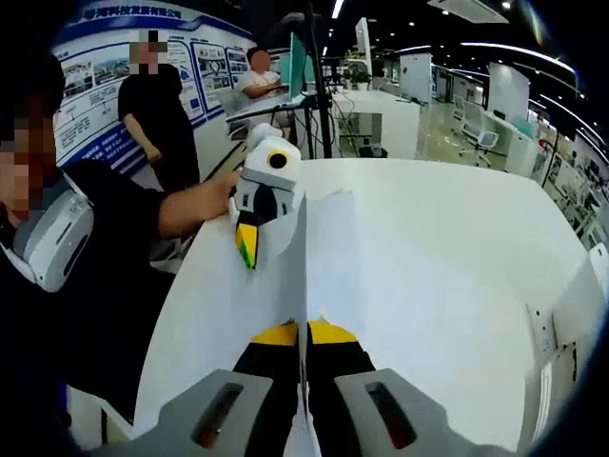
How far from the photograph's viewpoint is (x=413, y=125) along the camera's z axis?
1.475 m

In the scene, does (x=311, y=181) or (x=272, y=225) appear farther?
(x=311, y=181)

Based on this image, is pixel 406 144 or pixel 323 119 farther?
pixel 406 144

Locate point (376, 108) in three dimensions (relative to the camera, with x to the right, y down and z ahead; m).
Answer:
(0.652, -1.109, 1.473)

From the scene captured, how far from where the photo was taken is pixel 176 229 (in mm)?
385

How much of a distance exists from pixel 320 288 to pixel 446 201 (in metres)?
0.315

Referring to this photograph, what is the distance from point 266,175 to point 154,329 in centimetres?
28.0

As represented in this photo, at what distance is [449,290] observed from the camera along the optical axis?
0.667 ft

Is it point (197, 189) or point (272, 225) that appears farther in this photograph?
point (197, 189)

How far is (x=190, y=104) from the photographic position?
166.8 centimetres

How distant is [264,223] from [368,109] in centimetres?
176.6

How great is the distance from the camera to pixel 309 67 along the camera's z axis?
1121 mm

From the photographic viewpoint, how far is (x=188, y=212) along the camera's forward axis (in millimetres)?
362

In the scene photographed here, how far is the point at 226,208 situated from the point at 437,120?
5113 mm

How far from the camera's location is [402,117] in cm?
145.6

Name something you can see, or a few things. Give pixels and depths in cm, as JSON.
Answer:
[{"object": "white table", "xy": [427, 286], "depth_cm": 21.6}]

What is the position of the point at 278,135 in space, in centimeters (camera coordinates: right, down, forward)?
(-3.7, -13.6, 26.2)

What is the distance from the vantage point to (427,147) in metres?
2.465
